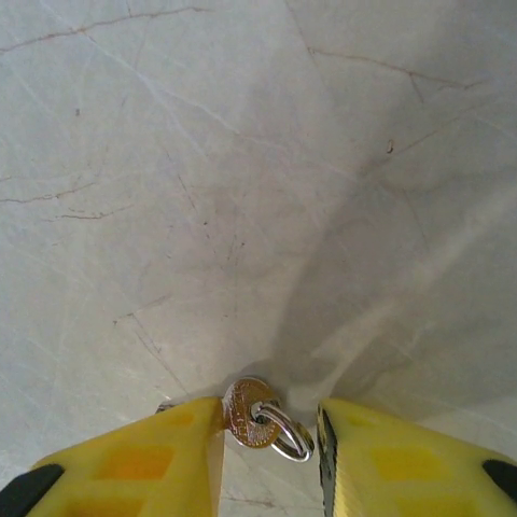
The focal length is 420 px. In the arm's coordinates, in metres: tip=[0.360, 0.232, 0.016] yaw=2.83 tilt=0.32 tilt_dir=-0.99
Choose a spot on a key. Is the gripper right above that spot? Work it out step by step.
Key: at (247, 414)
Where the gripper would land: (269, 419)
Error right in the image ≈ -0.006 m
Error up in the image ≈ 0.001 m
Image right, in the arm's axes = (cos(yaw), sin(yaw)) = (cos(2.83), sin(2.83)) = (-0.952, 0.307)
Image up, in the arm's axes = (-sin(yaw), cos(yaw)) = (-0.307, -0.952)
Move = error right × image right + error up × image up = -0.006 × (-0.952, 0.307) + 0.001 × (-0.307, -0.952) = (0.005, -0.003) m
Goal = tip + move = (0.360, 0.232) + (0.005, -0.003) = (0.365, 0.229) m
Length of the move = √(0.005² + (-0.003)²) = 0.006 m
Lined up (within 0.02 m)? 0.006 < 0.02, so yes
